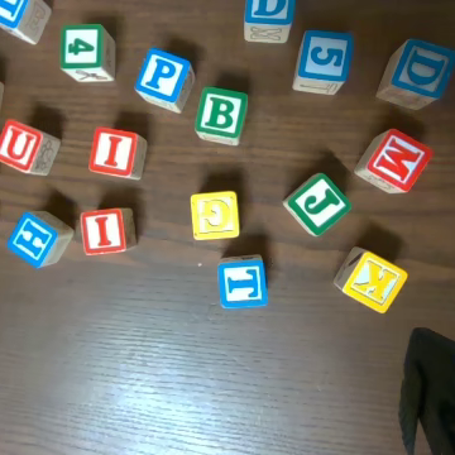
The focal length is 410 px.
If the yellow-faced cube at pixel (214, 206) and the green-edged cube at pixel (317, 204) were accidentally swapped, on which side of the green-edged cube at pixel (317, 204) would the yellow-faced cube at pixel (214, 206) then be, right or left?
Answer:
right
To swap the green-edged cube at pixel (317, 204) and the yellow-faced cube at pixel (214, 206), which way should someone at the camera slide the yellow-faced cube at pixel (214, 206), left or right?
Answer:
right
